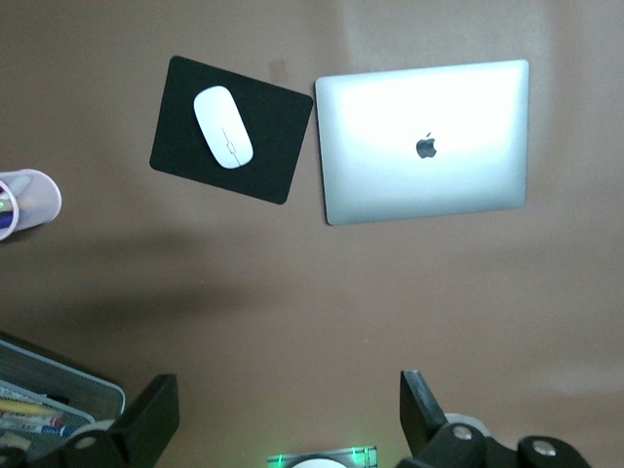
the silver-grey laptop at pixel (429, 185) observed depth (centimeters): 56
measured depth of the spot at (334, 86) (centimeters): 53
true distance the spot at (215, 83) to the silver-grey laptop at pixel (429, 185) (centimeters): 34
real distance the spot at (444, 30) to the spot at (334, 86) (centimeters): 17
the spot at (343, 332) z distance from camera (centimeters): 62
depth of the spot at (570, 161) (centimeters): 56
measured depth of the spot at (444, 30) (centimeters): 52
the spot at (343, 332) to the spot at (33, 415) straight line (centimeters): 49
